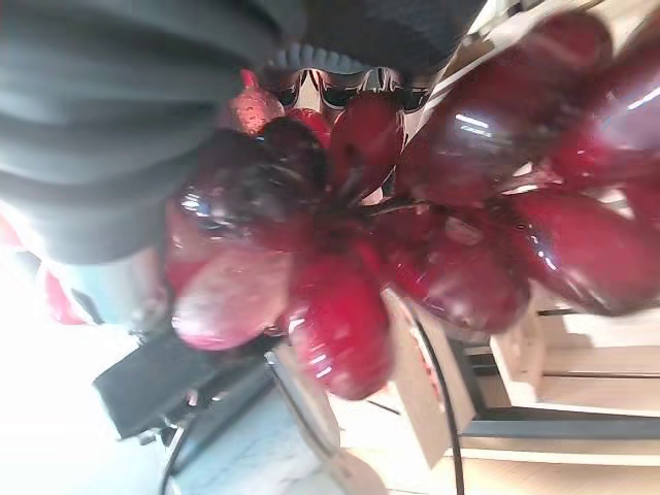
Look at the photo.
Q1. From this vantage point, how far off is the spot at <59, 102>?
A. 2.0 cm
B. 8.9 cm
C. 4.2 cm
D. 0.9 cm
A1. C.

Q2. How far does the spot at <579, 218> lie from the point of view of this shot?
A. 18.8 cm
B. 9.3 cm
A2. B.

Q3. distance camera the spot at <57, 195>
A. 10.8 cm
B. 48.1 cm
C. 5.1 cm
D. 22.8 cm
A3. C.

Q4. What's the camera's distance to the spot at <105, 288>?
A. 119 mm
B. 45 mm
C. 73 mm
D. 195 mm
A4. C.

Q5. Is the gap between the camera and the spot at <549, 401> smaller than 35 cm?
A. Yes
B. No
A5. B.

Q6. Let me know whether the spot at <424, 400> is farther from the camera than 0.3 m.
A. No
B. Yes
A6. B.

